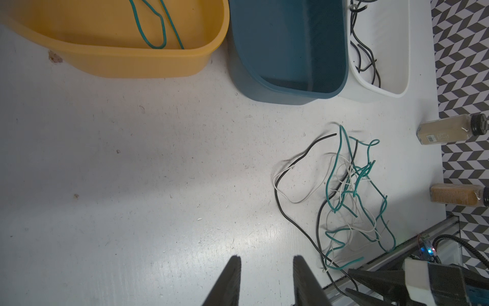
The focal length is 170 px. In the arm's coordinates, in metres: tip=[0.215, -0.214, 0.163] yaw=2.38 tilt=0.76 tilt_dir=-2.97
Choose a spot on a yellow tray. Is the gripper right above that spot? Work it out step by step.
Yellow tray: at (89, 30)
Spot straight below the gripper: (262, 265)
Offset right in the image ≈ -0.123 m
Offset up in the image ≈ 0.190 m
Image right, in the arm's axes = (cos(yaw), sin(yaw)) = (cos(2.38), sin(2.38)) = (-0.724, 0.690)
Image up, in the arm's axes = (-sin(yaw), cos(yaw)) = (-0.690, -0.724)
Move = offset right × image right + offset up × image up = -0.123 × (-0.724, 0.690) + 0.190 × (-0.690, -0.724) = (-0.042, -0.222) m
New position = tip + move = (0.215, -0.214) + (-0.042, -0.222) = (0.173, -0.436) m
Length of the move = √((-0.042)² + (-0.222)²) = 0.226 m
Lined up (within 0.02 m)? 0.226 ≥ 0.02, so no
